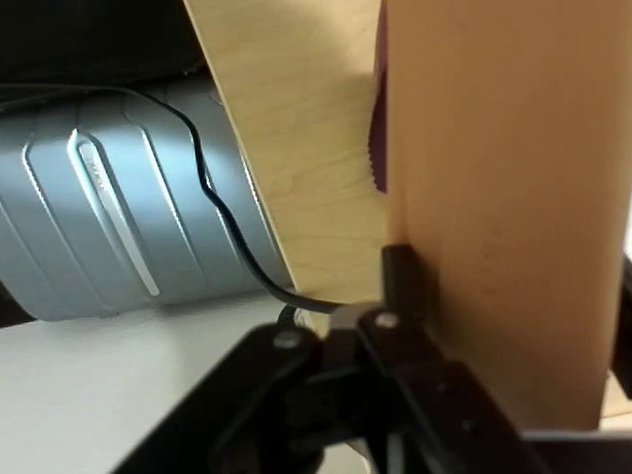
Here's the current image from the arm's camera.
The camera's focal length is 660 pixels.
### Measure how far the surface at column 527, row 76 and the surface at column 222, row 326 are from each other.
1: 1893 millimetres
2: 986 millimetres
2

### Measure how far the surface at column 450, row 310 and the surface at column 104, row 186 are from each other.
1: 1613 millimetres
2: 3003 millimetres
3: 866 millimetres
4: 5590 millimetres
3

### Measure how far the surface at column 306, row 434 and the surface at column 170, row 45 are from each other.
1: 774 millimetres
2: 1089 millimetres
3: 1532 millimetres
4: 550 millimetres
1

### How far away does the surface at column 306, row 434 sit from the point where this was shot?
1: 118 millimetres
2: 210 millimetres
1

